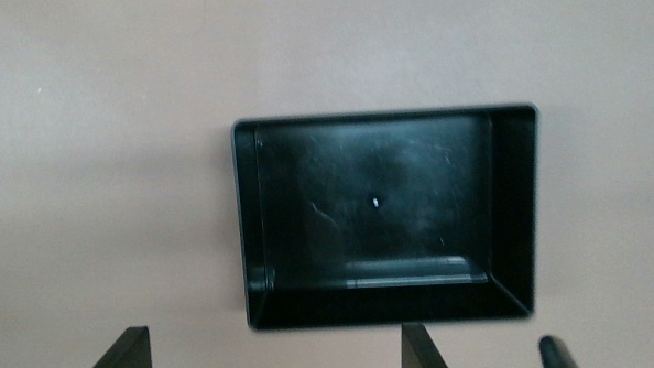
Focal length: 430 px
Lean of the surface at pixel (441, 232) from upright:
89°
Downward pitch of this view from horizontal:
81°
